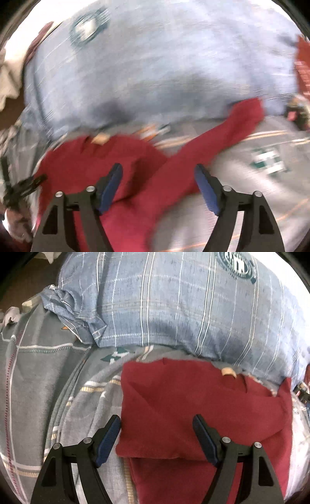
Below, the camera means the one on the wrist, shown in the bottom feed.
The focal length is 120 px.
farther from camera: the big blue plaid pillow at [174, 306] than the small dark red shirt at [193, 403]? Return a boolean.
True
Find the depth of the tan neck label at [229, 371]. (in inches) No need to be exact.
10 inches
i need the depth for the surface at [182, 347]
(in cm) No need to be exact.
29 centimetres
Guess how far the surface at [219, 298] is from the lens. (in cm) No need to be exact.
21 centimetres
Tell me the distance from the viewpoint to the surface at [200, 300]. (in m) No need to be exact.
0.22 metres
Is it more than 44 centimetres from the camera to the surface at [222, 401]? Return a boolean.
False
